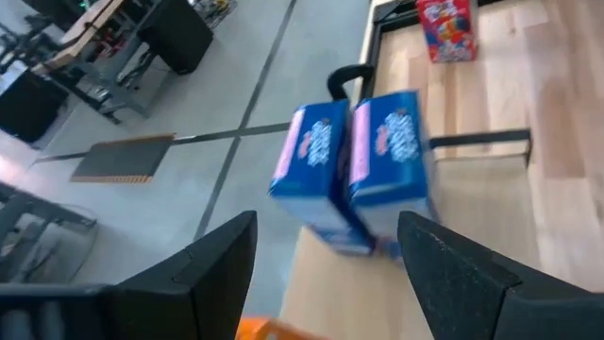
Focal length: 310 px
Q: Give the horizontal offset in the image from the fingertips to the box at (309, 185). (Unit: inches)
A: left: 0.3
